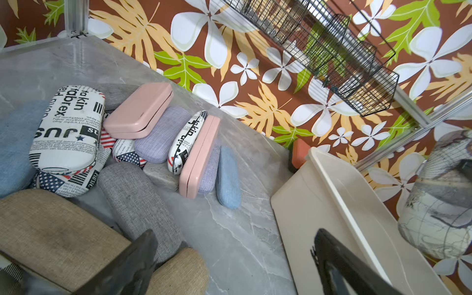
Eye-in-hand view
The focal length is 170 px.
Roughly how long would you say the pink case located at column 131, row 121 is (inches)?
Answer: Estimated 6.1 in.
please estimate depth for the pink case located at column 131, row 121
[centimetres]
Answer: 26.9 cm or so.
